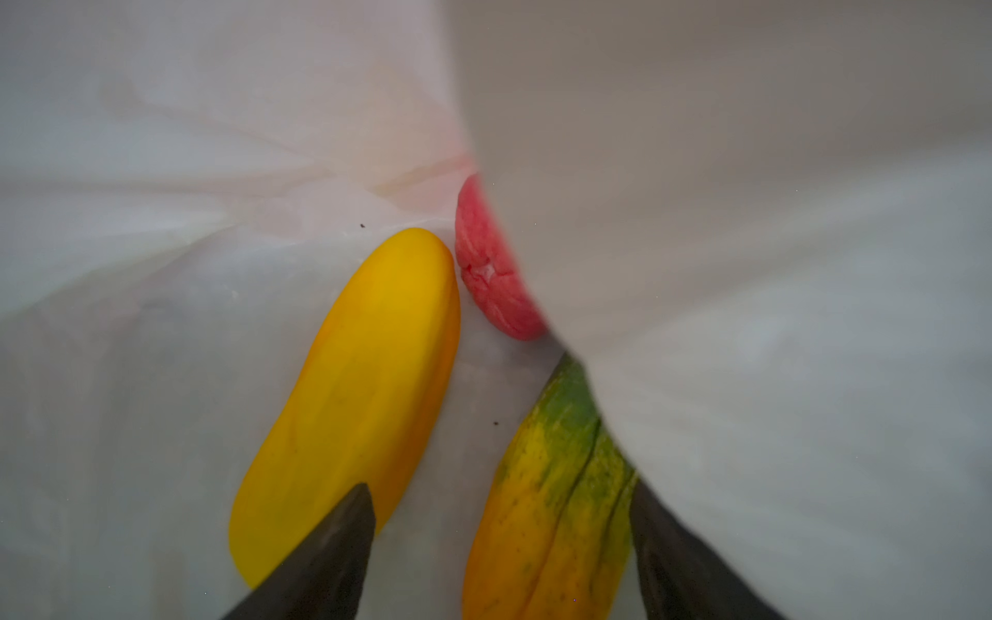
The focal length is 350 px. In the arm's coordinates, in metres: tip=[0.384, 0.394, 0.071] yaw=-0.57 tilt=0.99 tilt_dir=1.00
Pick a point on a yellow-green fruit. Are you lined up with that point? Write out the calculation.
Yellow-green fruit: pixel (558, 510)
Going straight down, the gripper lands at: (497, 507)
Error right in the picture: about 0.020 m
Error up in the picture: about 0.000 m
Picture right, in the arm's axes = (cos(yaw), sin(yaw)) = (cos(-0.57), sin(-0.57)) = (0.842, -0.540)
Picture up, in the arm's axes = (-sin(yaw), cos(yaw)) = (0.540, 0.842)
Move = error right * picture right + error up * picture up = 0.020 * (0.842, -0.540) + 0.000 * (0.540, 0.842) = (0.017, -0.011) m
Target = tip + move = (0.384, 0.394) + (0.017, -0.011) = (0.401, 0.383) m
Distance to move = sqrt(0.017^2 + (-0.011)^2) = 0.02025 m
Lined up (within 0.02 m)? 0.02025 >= 0.02, so no
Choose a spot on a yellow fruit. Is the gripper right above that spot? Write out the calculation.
Yellow fruit: pixel (365, 385)
Going straight down, the gripper lands at: (497, 507)
Error right in the picture: about -0.047 m
Error up in the picture: about 0.034 m
Picture right, in the arm's axes = (cos(yaw), sin(yaw)) = (cos(-0.57), sin(-0.57)) = (0.842, -0.540)
Picture up, in the arm's axes = (-sin(yaw), cos(yaw)) = (0.540, 0.842)
Move = error right * picture right + error up * picture up = -0.047 * (0.842, -0.540) + 0.034 * (0.540, 0.842) = (-0.021, 0.054) m
Target = tip + move = (0.384, 0.394) + (-0.021, 0.054) = (0.363, 0.448) m
Distance to move = sqrt((-0.021)^2 + 0.054^2) = 0.058 m
Lined up (within 0.02 m)? 0.058 >= 0.02, so no
